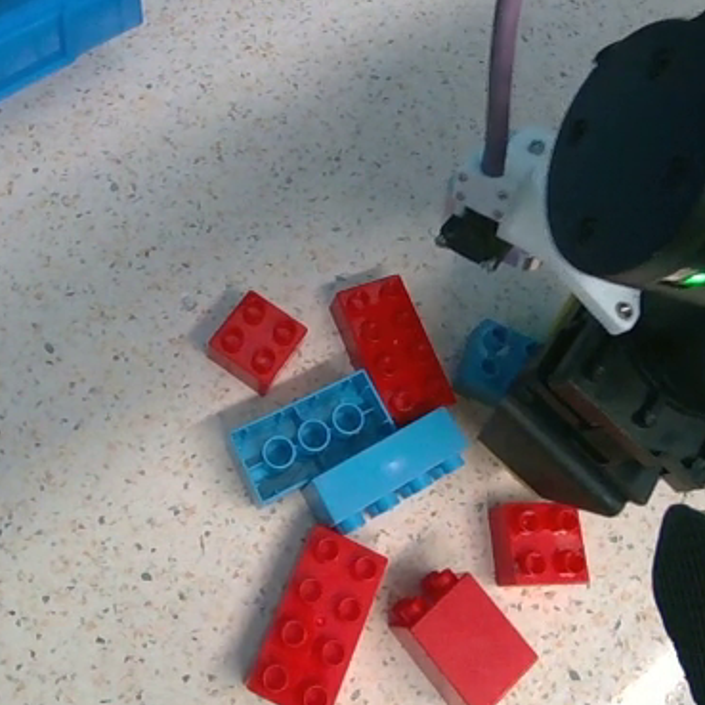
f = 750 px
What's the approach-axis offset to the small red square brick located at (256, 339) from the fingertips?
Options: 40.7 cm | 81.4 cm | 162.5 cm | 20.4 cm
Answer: 20.4 cm
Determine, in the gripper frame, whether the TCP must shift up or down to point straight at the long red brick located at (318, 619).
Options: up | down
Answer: down
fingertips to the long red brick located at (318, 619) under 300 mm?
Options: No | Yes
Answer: Yes
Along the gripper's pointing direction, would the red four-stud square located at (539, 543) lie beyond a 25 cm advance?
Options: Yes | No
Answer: No
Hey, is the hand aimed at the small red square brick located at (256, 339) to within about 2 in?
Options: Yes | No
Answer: No
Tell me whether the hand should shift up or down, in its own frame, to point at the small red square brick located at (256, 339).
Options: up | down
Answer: down
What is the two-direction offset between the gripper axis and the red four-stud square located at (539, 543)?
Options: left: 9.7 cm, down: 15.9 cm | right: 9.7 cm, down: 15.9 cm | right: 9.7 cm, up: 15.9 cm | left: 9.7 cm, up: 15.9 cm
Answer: right: 9.7 cm, down: 15.9 cm
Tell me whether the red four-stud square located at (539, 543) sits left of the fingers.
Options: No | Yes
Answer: No
